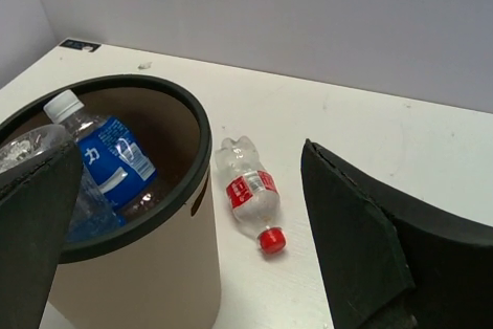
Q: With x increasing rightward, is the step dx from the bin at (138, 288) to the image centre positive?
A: yes
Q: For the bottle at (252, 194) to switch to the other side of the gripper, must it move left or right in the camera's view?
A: left
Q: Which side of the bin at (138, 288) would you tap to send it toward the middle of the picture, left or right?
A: left
